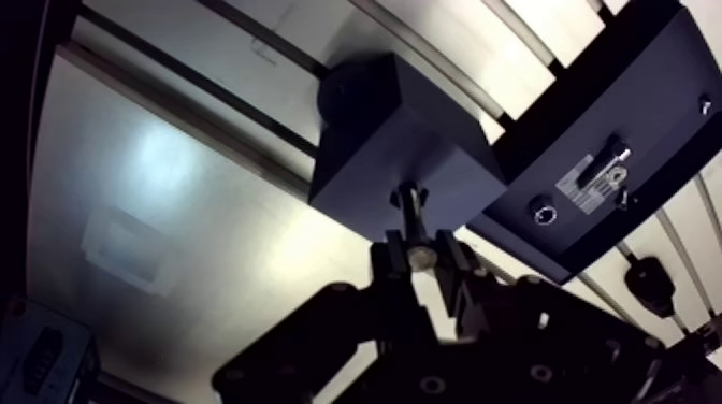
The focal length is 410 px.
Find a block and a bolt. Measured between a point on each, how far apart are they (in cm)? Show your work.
Block: pixel (398, 140), depth ≈ 18.6 cm
Bolt: pixel (408, 212), depth ≈ 18.8 cm
Difference across the image ≈ 3.3 cm
Depth difference = 18.8 - 18.6 = 0.2 cm
Straight-line distance = √(difference across the image² + depth difference²) = √(3.3² + 0.2²) = 3.3 cm
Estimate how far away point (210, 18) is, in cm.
21.5
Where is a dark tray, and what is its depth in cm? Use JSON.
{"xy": [645, 85], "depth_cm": 21.5}
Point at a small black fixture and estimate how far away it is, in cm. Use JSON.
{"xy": [648, 287], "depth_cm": 33.1}
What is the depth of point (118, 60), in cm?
23.2
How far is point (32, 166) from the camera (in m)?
0.28
